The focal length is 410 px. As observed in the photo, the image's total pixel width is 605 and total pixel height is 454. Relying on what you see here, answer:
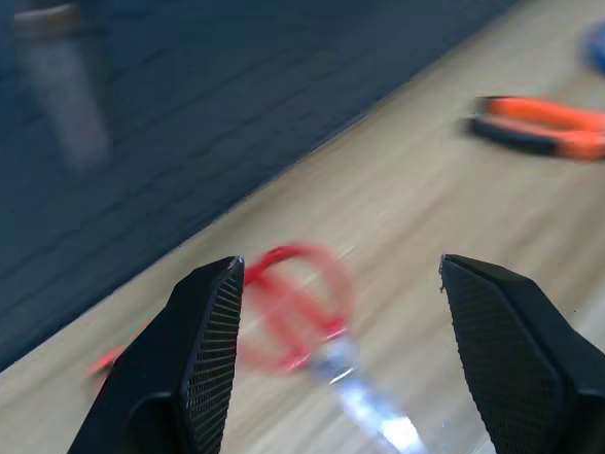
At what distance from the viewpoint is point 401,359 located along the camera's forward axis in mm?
236

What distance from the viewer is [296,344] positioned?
0.256 meters

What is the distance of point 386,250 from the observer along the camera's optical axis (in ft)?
0.930

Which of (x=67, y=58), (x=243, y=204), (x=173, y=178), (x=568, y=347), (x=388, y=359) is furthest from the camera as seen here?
(x=243, y=204)

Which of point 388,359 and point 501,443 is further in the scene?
point 388,359

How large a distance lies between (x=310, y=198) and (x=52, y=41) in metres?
0.192

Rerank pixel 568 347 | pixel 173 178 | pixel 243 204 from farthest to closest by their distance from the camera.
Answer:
1. pixel 243 204
2. pixel 173 178
3. pixel 568 347

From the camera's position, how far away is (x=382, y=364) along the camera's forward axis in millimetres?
237

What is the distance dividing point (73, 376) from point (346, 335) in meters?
0.189

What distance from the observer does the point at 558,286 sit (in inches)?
9.52

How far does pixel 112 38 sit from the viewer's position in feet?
0.687

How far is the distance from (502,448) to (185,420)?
5.7 centimetres

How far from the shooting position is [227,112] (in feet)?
0.920

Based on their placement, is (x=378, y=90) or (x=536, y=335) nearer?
(x=536, y=335)

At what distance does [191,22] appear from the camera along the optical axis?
22.9 centimetres

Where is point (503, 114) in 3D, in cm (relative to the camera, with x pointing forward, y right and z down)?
(33.7, 17.0, -9.5)

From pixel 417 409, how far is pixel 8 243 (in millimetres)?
257

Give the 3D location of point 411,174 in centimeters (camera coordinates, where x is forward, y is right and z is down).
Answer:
(31.8, 8.5, -4.1)

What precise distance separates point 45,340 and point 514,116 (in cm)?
40.9

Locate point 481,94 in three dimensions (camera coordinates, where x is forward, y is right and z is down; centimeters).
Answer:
(35.7, 15.9, -11.9)

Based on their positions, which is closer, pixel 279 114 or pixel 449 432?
pixel 449 432

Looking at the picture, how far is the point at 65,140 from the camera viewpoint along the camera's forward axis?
8.91 inches

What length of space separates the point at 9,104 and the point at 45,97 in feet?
0.053
